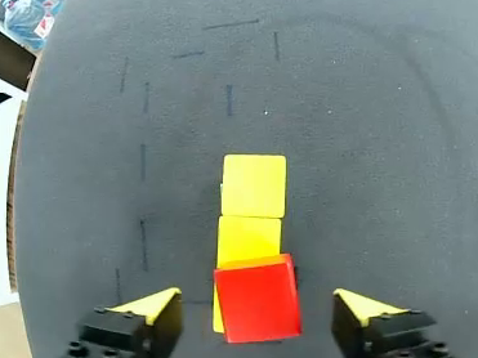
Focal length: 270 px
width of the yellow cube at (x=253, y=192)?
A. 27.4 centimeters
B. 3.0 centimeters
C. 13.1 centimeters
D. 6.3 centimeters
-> B
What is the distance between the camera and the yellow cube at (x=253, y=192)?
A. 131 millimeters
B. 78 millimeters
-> A
